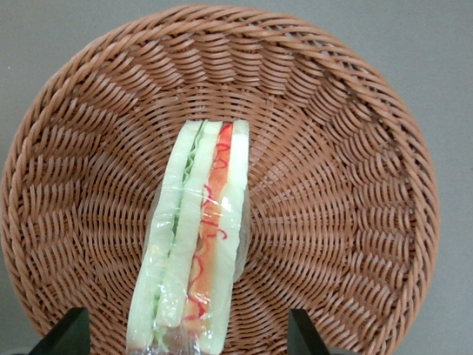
Give the distance from the end effector fingertips to the basket at 344,166. I need it in inches. Number only. Answer: 6.5
Give the distance from the end effector fingertips to the sandwich at 197,244. I need it in inches. Number only. Answer: 1.4
